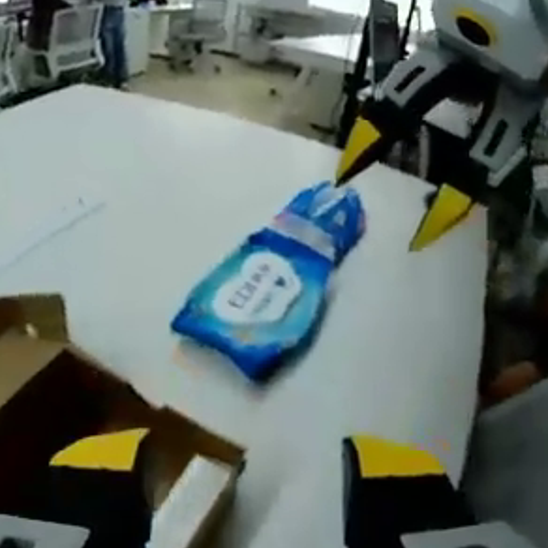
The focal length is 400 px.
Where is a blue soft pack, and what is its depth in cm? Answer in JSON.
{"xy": [256, 308], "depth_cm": 39.6}
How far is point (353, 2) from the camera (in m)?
3.77
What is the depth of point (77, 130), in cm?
79.6
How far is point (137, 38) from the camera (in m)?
3.47
